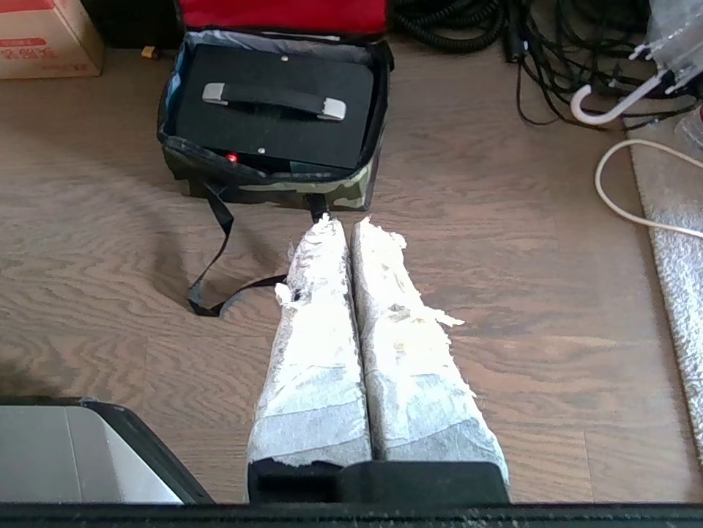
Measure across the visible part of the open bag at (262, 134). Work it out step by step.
True size: about 29.4 cm
Opposite edges: (157, 134), (381, 134)
Size in the image = 381 - 157 = 224 px
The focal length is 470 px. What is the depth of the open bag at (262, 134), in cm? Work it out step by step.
Depth = focal length * true size / size in the image = 470 * 29.4 / 224 = 61.7 cm
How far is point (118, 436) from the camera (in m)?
0.42
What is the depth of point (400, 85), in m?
0.81
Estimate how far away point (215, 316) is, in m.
0.71
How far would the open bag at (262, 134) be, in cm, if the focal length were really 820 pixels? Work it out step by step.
Depth = focal length * true size / size in the image = 820 * 29.4 / 224 = 107.6 cm
